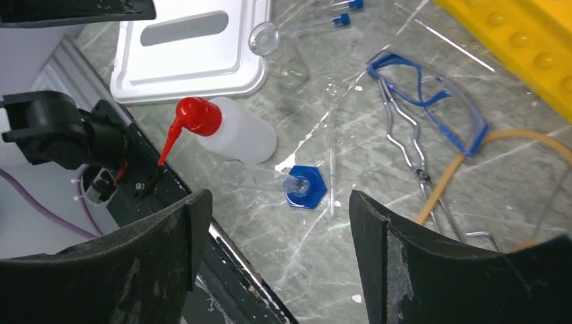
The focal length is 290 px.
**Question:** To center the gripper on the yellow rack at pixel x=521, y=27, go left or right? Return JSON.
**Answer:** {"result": "right"}

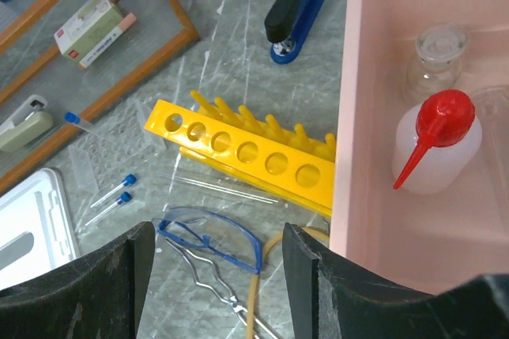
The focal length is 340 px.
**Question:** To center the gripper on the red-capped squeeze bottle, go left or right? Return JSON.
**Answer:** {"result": "right"}

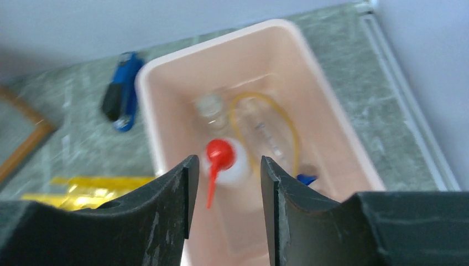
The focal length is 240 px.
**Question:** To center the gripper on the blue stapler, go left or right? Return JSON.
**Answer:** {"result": "left"}

